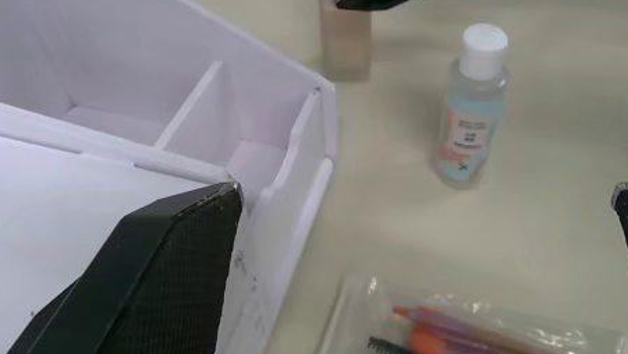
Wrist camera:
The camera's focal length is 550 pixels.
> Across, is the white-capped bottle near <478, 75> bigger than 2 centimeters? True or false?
true
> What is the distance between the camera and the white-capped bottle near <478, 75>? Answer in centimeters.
28.2 centimeters
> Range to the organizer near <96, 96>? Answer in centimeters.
32.3 centimeters
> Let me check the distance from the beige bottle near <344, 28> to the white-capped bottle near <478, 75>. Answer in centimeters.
11.6 centimeters
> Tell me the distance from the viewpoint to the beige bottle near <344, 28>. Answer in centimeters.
36.1 centimeters
